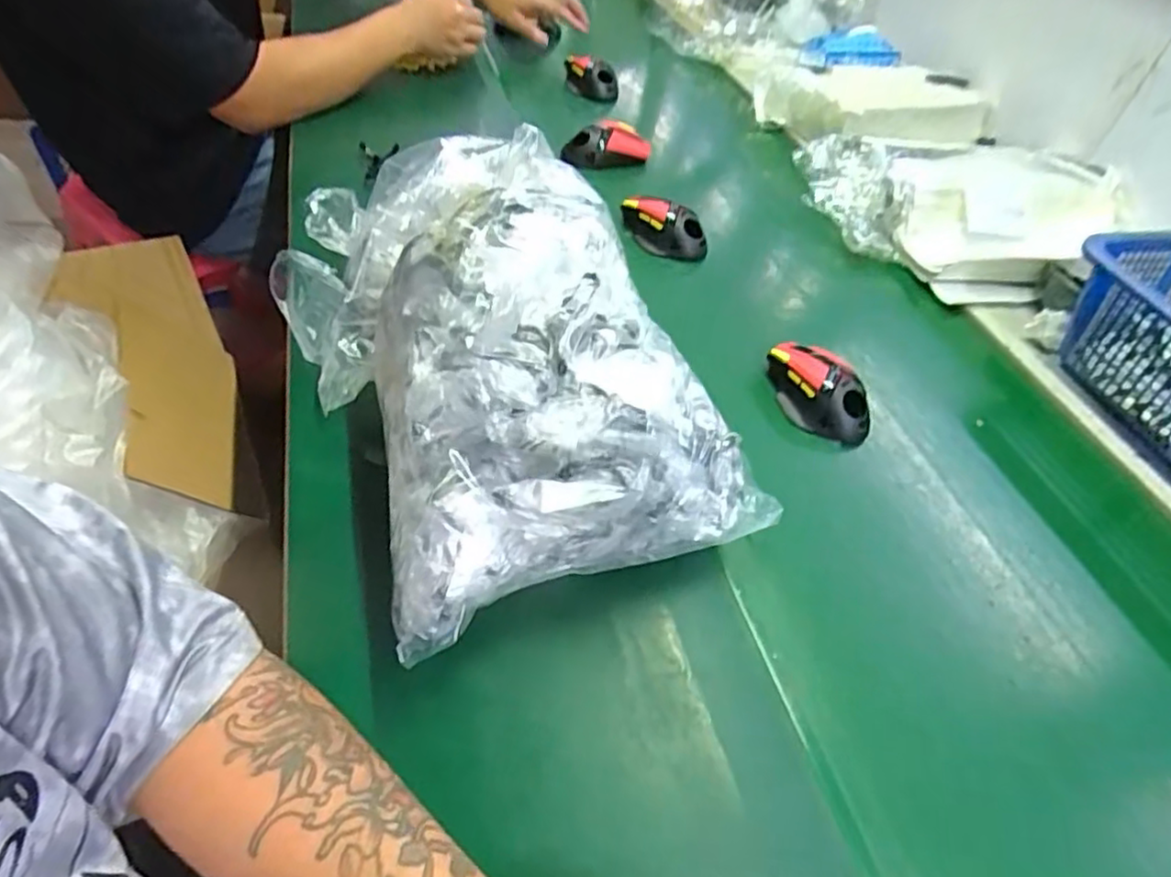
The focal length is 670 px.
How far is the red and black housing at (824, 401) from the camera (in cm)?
61.2
